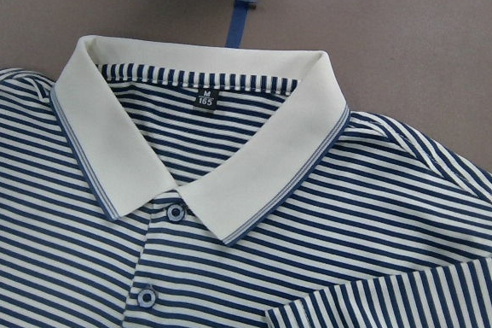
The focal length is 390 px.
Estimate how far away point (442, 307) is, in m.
0.218
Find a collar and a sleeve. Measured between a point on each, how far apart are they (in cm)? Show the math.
Collar: pixel (232, 198), depth ≈ 23.7 cm
Sleeve: pixel (474, 301), depth ≈ 21.7 cm
Difference across the image ≈ 14.5 cm
Depth difference = 23.7 - 21.7 = 2.0 cm
Distance = √(difference across the image² + depth difference²) = √(14.5² + 2.0²) = 14.6 cm
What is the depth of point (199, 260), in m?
0.234
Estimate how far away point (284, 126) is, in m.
0.245
